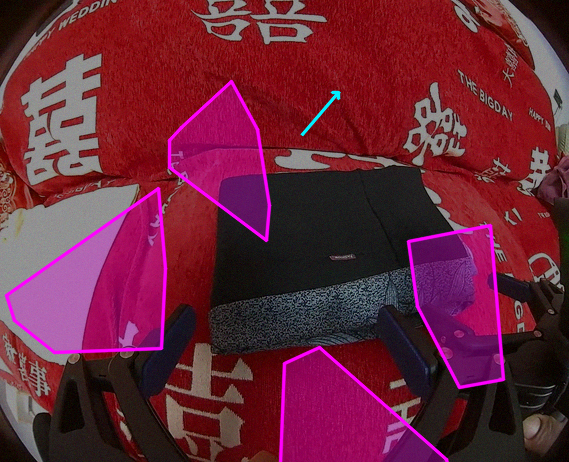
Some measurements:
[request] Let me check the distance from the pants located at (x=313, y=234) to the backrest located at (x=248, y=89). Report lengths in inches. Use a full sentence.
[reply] The segment joining the pants located at (x=313, y=234) and the backrest located at (x=248, y=89) has a length of 10.5 in.
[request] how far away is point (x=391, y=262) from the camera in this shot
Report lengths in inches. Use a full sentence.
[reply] The range from the camera to point (x=391, y=262) is 6.7 in.
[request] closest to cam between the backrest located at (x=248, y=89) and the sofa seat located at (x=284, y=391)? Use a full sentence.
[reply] Of the backrest located at (x=248, y=89) and the sofa seat located at (x=284, y=391), the one in front from the camera's view is the sofa seat.
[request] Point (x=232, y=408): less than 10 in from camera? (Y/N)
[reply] Y
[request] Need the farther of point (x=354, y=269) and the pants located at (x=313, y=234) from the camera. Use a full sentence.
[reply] Between point (x=354, y=269) and the pants located at (x=313, y=234), the one lying at greater depth is the pants located at (x=313, y=234).
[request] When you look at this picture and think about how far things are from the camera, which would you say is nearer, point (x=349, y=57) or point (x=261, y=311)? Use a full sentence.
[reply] Between point (x=349, y=57) and point (x=261, y=311), the one closer to the camera is point (x=261, y=311).
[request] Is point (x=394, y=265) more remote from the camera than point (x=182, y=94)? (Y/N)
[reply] N
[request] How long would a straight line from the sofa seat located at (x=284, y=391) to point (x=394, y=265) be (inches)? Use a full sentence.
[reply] The Euclidean distance from the sofa seat located at (x=284, y=391) to point (x=394, y=265) measures 5.7 in.
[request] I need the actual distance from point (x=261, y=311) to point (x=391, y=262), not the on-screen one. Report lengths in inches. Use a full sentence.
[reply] The actual distance between point (x=261, y=311) and point (x=391, y=262) is close to 4.5 in.
